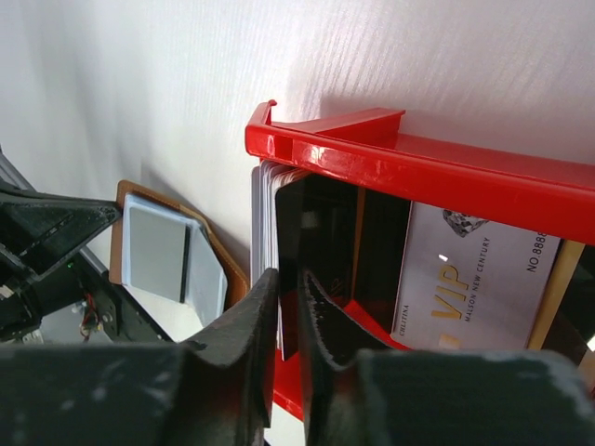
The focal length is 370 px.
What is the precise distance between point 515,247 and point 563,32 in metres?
0.074

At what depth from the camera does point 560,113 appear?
0.128m

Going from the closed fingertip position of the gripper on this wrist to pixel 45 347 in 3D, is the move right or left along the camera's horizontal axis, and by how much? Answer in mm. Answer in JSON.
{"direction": "left", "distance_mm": 20}

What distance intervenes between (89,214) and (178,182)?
0.079 m

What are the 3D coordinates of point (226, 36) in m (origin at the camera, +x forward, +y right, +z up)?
(0.212, -0.042, 0.111)

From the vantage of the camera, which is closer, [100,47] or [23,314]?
[100,47]

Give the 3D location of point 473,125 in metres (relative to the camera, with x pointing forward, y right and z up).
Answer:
(0.147, 0.071, 0.041)

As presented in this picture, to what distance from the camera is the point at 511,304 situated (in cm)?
13.3

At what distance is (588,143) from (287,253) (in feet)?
0.375

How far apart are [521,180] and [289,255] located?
8.8 cm

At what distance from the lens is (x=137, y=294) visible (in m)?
0.422

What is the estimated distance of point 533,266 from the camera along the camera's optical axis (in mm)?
123

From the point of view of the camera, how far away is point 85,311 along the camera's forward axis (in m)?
0.522

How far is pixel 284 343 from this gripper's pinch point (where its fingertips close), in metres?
0.033

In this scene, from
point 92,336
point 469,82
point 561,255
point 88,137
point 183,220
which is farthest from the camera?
point 92,336

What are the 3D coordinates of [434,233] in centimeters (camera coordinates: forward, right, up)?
(14.3, 5.4, -0.3)

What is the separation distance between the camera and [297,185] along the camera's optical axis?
136 millimetres

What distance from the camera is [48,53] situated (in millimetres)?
363

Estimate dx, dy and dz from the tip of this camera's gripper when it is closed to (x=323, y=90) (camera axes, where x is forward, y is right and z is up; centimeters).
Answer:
(3.6, 1.7, 8.9)

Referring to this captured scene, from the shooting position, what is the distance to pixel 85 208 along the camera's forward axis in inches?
11.54

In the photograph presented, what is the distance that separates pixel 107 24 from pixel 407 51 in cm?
25.1

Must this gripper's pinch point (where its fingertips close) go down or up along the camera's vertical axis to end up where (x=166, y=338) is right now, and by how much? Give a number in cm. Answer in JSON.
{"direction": "down", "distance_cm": 10.8}

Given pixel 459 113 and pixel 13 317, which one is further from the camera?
pixel 13 317

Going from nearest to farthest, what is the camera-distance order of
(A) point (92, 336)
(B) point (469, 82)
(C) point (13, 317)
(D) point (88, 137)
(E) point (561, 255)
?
(E) point (561, 255) → (B) point (469, 82) → (D) point (88, 137) → (C) point (13, 317) → (A) point (92, 336)

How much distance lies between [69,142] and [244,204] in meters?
0.276

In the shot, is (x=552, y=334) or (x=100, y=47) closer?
(x=552, y=334)

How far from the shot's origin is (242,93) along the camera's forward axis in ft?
0.720
